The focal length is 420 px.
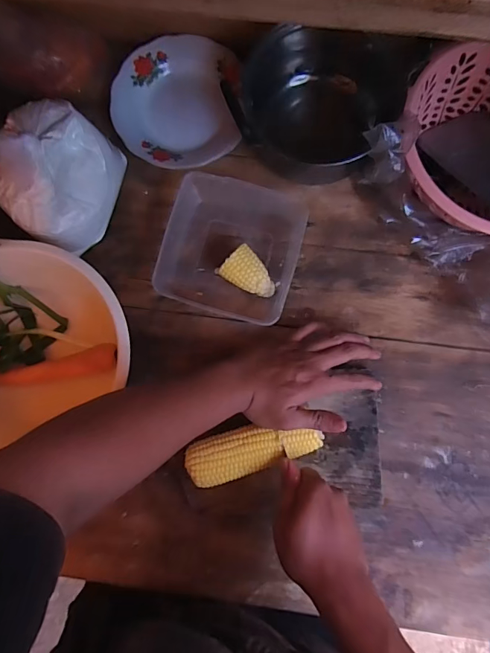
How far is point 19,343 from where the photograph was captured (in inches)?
20.66

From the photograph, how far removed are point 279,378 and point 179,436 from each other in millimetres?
132

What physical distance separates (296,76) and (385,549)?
0.588 m

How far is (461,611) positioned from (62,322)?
1.923 feet

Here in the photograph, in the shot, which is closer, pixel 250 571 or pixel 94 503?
pixel 94 503

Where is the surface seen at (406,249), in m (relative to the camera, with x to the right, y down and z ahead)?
(0.206, -0.098, 0.535)

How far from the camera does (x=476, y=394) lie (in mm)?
515

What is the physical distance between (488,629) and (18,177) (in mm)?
695

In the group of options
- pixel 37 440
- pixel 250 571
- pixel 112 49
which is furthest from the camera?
pixel 112 49

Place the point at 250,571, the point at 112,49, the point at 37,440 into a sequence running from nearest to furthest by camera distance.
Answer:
1. the point at 37,440
2. the point at 250,571
3. the point at 112,49

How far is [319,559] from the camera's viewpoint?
372mm

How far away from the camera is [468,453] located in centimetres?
50.4

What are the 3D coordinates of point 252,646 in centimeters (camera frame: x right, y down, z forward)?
(0.6, 27.4, 35.8)

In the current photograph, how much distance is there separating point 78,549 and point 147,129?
52.1cm

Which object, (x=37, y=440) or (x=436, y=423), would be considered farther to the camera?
(x=436, y=423)

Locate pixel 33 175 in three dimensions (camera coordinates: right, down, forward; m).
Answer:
(-0.205, -0.146, 0.406)

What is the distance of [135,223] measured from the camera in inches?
21.44

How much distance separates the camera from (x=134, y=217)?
54.6 cm

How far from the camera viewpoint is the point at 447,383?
1.696 ft

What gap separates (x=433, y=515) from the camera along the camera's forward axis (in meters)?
0.497

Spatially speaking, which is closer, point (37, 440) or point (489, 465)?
point (37, 440)

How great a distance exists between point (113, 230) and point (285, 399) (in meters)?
0.310

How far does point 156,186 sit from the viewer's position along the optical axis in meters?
0.552
